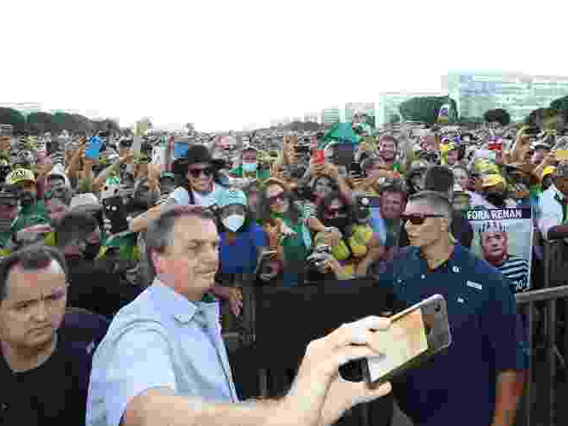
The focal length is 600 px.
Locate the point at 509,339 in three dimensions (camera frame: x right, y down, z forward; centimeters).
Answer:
(113, 64, 303)

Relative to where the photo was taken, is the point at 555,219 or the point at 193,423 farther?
the point at 555,219

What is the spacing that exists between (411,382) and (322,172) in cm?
348

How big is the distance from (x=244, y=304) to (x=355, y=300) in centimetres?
89

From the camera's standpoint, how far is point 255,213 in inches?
208

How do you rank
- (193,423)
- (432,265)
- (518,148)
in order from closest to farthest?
(193,423) → (432,265) → (518,148)

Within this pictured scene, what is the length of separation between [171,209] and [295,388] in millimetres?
1323

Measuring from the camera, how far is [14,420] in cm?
228

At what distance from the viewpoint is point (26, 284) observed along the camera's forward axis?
2.43m

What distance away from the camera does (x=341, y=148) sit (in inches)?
345

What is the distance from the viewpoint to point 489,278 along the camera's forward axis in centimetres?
305

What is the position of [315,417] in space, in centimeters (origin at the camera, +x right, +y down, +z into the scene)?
(6, 41, 120)

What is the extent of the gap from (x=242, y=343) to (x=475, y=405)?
125 cm

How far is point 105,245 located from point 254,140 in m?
28.3

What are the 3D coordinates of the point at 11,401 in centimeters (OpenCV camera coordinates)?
(-105, 73, 230)

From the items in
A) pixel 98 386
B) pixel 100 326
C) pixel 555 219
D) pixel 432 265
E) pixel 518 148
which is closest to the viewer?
pixel 98 386

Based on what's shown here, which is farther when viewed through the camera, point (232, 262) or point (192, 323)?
point (232, 262)

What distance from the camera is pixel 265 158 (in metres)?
12.3

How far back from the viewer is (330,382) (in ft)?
4.07

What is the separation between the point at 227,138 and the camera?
1668 cm

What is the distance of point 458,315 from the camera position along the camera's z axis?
301 cm

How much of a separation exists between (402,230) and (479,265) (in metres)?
1.70

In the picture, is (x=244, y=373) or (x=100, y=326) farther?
(x=244, y=373)
